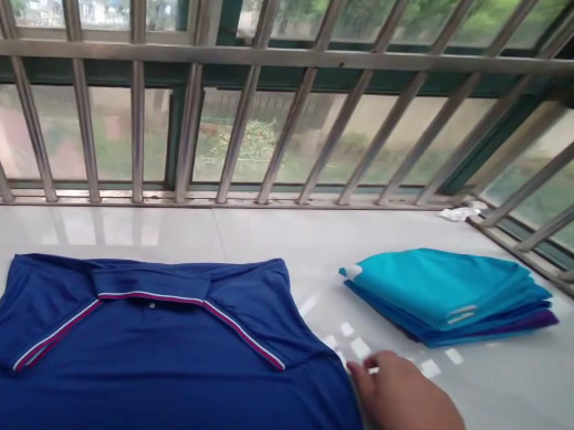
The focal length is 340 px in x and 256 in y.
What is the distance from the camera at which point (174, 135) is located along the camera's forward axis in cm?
71.6

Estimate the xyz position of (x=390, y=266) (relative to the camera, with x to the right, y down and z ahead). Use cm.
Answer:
(16.1, 11.5, 69.0)

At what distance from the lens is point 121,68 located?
53.7 cm

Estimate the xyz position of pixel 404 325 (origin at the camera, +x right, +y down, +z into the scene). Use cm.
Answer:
(15.9, 21.7, 61.1)

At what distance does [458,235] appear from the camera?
96.2cm

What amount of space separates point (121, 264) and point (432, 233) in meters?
0.712

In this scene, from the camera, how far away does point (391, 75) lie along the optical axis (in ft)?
2.370

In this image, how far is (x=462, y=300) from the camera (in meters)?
0.628

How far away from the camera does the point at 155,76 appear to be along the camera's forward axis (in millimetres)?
592

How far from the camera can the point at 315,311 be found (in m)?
0.657

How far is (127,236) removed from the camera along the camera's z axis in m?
0.788

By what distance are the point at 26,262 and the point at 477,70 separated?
0.923 meters

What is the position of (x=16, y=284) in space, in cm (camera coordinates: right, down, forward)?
(-44.6, 16.2, 47.5)

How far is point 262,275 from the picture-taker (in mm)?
654

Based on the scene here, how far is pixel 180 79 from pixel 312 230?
0.515 metres
